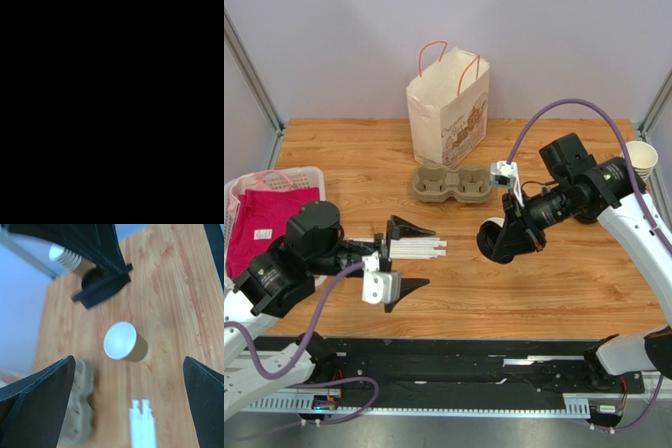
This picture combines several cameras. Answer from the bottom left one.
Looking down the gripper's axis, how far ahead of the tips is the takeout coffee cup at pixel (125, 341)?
24.6 centimeters
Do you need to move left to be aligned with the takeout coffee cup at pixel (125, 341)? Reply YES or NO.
YES
